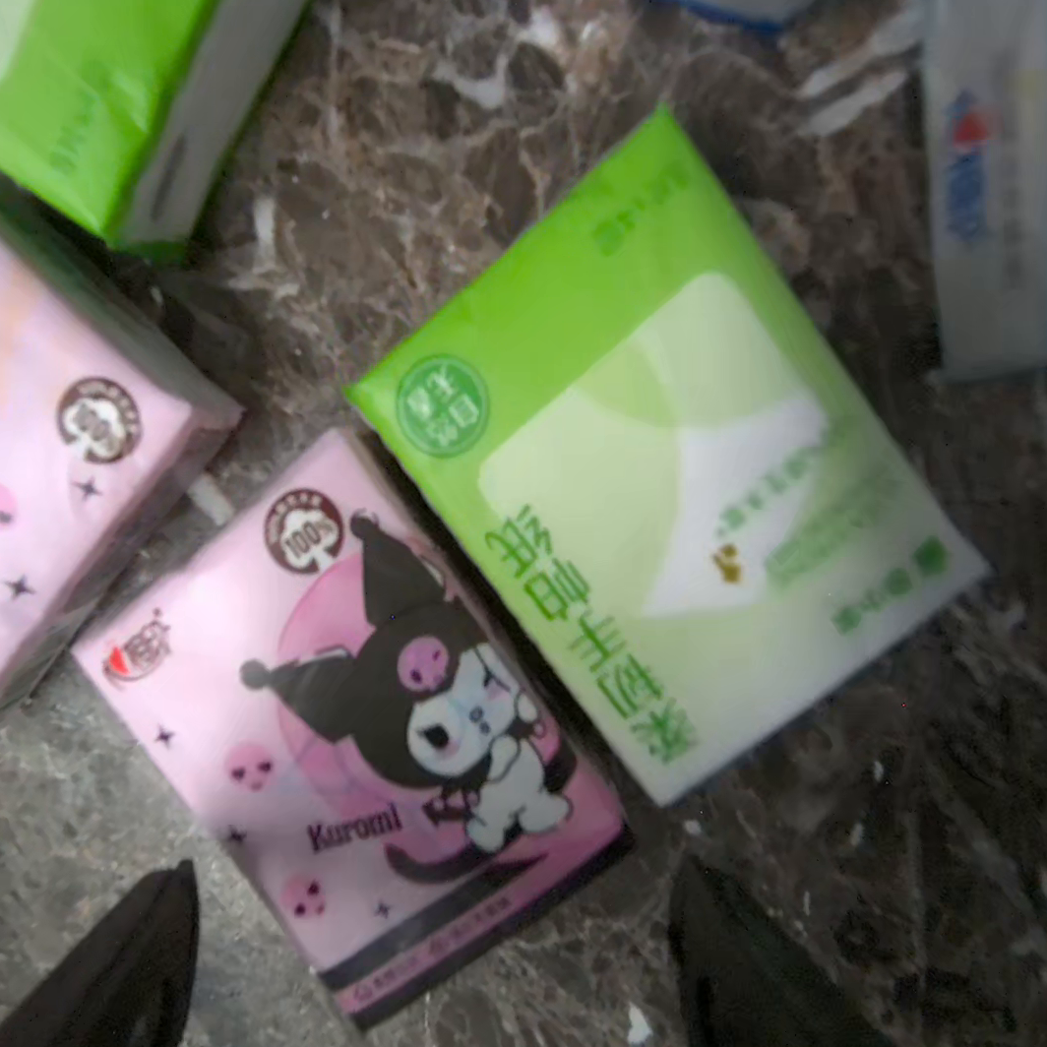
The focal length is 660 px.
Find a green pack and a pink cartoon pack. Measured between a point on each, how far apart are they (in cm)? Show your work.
Green pack: pixel (665, 453), depth ≈ 8.5 cm
Pink cartoon pack: pixel (351, 731), depth ≈ 9.4 cm
Gap in the image plane ≈ 5.5 cm
Depth gap = 9.4 - 8.5 = 0.9 cm
Total distance = √(gap in the image plane² + depth gap²) = √(5.5² + 0.9²) = 5.6 cm
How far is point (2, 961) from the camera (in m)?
0.136
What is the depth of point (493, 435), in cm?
8.6
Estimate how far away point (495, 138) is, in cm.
10.8
